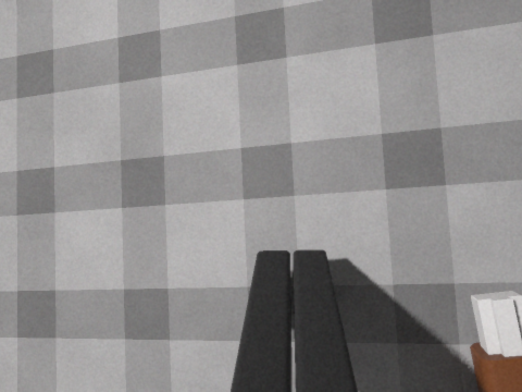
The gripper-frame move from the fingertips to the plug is 58 mm right, 7 mm down and 22 mm back.
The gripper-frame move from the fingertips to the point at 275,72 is 5 mm left, 64 mm up and 34 mm forward.
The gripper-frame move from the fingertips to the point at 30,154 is 108 mm left, 33 mm up and 46 mm forward.
